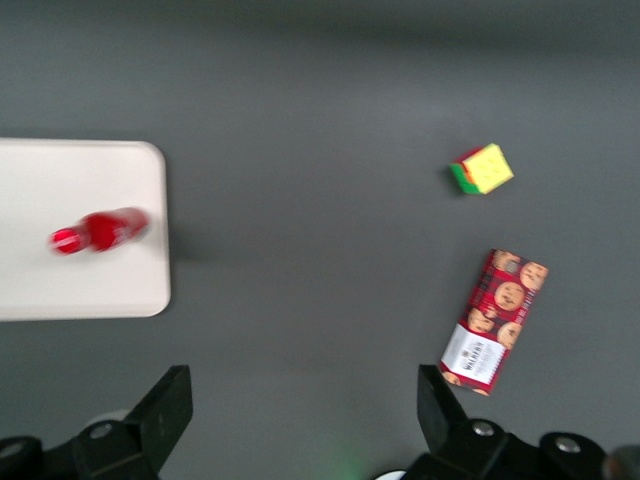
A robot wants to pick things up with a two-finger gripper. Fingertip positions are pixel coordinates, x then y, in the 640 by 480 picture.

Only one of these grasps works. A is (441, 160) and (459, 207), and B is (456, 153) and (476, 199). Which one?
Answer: B

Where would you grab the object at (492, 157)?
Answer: [[472, 196], [484, 143]]

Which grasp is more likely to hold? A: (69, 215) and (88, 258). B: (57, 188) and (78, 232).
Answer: A

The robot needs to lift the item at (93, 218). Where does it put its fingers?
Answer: [[81, 266], [85, 207]]

